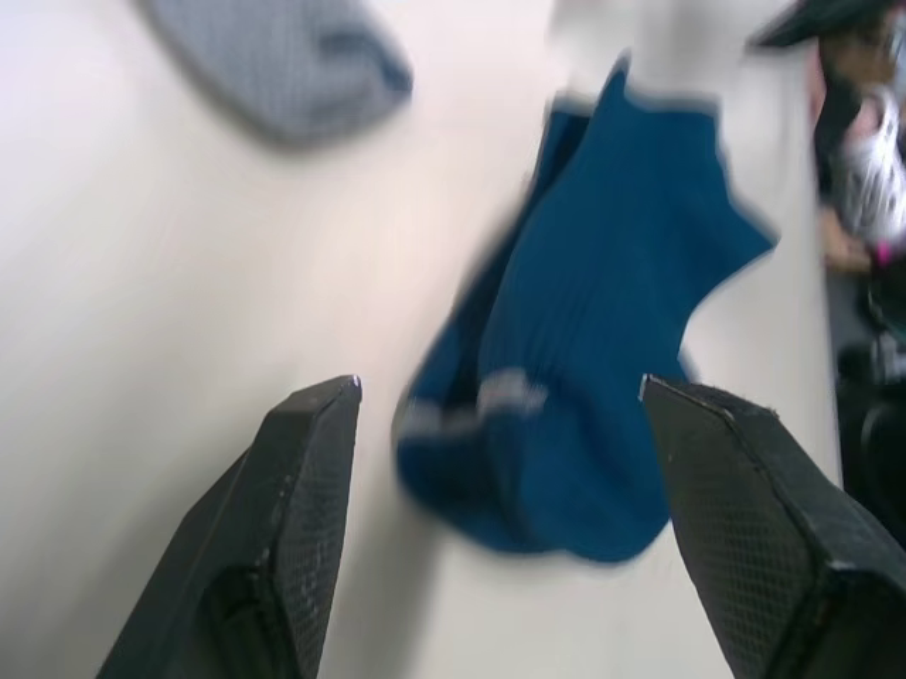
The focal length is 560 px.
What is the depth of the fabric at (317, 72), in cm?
19.1
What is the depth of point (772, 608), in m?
0.061
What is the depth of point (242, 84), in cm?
16.4
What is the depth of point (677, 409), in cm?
8.7
